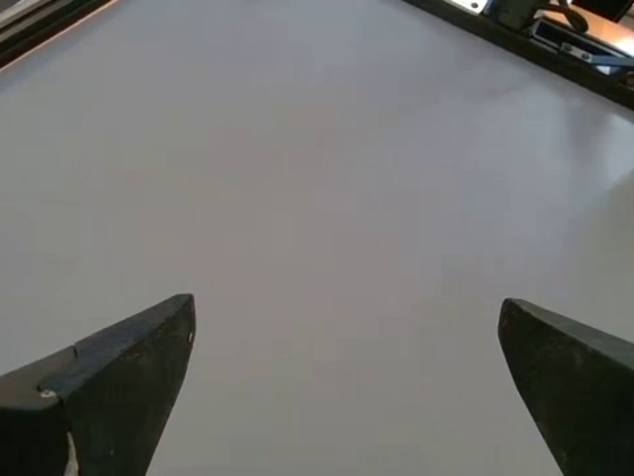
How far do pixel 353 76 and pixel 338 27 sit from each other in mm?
77

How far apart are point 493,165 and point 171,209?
290 millimetres

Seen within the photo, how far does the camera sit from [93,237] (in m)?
0.283

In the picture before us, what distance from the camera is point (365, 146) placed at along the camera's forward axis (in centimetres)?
38.1

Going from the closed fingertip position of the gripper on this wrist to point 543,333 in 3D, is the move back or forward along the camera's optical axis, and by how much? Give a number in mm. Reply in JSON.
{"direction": "back", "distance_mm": 23}

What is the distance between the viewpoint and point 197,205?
31.4 centimetres

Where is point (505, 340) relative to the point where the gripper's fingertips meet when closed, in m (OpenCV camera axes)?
(0.038, 0.003, -0.012)

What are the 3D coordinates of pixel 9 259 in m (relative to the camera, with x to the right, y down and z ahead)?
(-0.197, 0.014, 0.263)

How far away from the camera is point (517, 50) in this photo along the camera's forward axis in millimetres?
506

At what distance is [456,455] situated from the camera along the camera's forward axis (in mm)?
265

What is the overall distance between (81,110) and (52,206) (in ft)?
0.307

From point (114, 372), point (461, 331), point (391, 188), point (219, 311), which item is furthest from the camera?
point (391, 188)

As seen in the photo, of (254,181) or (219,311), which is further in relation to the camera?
(254,181)

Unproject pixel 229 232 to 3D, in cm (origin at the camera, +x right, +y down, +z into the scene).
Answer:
(-6.4, -0.4, 30.8)

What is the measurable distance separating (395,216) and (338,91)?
0.143m

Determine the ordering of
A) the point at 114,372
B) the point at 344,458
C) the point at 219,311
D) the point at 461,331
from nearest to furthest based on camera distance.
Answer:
the point at 114,372, the point at 344,458, the point at 219,311, the point at 461,331

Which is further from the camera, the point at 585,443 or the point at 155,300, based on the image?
the point at 155,300

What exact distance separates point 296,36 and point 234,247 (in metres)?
0.257

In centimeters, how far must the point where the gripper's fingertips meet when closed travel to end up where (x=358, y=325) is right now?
19.0

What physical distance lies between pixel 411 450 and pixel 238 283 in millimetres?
151

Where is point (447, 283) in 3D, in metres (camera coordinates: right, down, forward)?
(0.098, 0.034, 0.327)

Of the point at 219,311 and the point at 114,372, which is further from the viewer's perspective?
the point at 219,311

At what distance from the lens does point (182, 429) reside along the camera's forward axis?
0.238 metres

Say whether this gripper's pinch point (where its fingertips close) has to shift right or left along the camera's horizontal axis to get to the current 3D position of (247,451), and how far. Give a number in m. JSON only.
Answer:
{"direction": "left", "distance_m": 0.044}

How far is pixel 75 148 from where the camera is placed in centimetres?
31.5

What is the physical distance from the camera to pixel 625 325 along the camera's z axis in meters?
0.344

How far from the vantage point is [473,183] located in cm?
38.7
